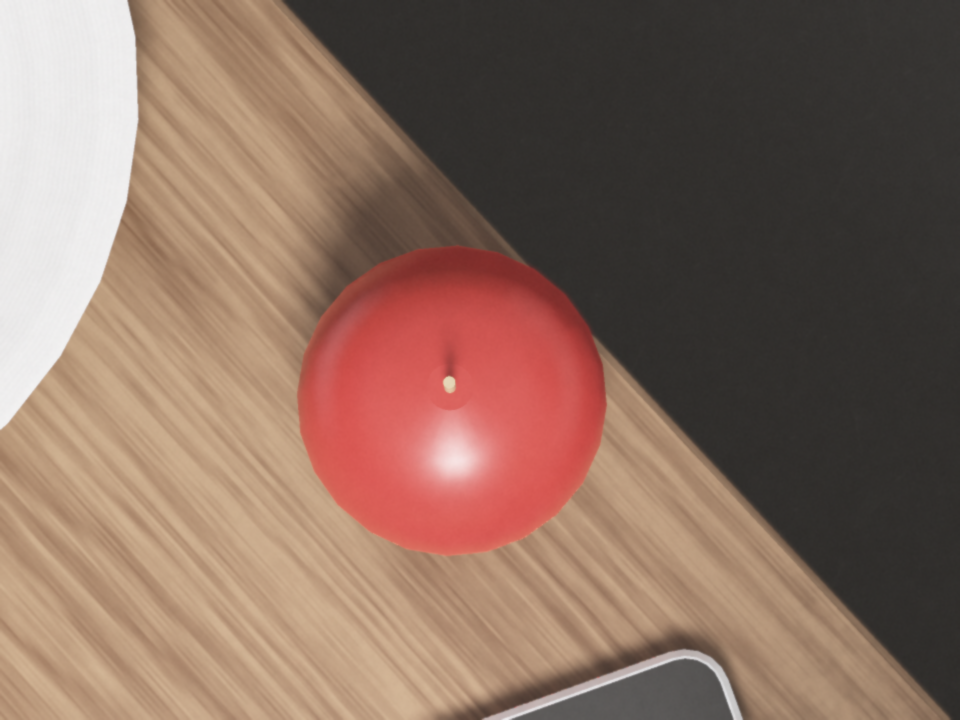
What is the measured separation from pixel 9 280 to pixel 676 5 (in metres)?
0.993

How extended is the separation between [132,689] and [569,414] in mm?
131

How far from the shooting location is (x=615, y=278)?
60.54 inches

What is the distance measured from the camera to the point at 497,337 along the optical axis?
1.835 ft

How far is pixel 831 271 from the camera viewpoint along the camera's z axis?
5.045 ft

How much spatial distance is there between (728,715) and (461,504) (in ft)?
0.301

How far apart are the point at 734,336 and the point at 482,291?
0.981m

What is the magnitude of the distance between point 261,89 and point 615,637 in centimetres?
15.8

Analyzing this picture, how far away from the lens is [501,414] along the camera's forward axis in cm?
55.7

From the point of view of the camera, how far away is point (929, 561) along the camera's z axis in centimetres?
151.9

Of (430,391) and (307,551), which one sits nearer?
(430,391)

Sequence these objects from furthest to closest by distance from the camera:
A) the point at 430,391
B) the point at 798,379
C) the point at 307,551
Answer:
the point at 798,379 → the point at 307,551 → the point at 430,391

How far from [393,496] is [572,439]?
0.041 meters

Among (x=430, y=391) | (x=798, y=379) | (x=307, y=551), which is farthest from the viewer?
(x=798, y=379)

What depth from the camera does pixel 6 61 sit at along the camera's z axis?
62.1cm

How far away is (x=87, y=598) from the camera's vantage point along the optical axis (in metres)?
0.616

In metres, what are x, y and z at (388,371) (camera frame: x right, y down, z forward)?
(-0.020, 0.002, 0.558)

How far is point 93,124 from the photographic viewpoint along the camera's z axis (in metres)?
0.608

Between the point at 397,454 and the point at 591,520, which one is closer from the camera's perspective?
the point at 397,454

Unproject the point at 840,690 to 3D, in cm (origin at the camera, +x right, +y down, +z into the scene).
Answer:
(8.6, 7.9, 61.3)

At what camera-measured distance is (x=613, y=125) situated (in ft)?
5.077

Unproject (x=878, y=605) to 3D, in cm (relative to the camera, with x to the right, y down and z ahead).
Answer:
(23.5, 14.5, 151.6)
